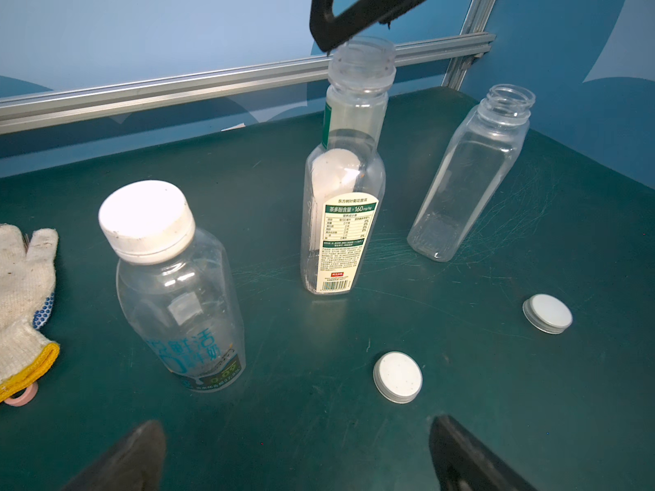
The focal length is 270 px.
What distance separates point (183, 63) from the camera?
A: 44 centimetres B: 79 centimetres C: 24 centimetres
A: 44 centimetres
which one is more distant the loose cap at (397, 376) or point (226, 367)
A: point (226, 367) B: the loose cap at (397, 376)
B: the loose cap at (397, 376)
I want to know how far point (434, 53) is from the camera.
A: 118 centimetres B: 62 centimetres C: 33 centimetres
B: 62 centimetres
For this image, determine the depth of point (172, 238).
A: 3 centimetres B: 7 centimetres C: 4 centimetres D: 11 centimetres
D: 11 centimetres
How far is point (406, 229) from me, looking through this camera?
A: 55 centimetres B: 37 centimetres
B: 37 centimetres
Say how far point (398, 339) is from the loose cap at (397, 376).
A: 2 centimetres B: 4 centimetres C: 7 centimetres
B: 4 centimetres
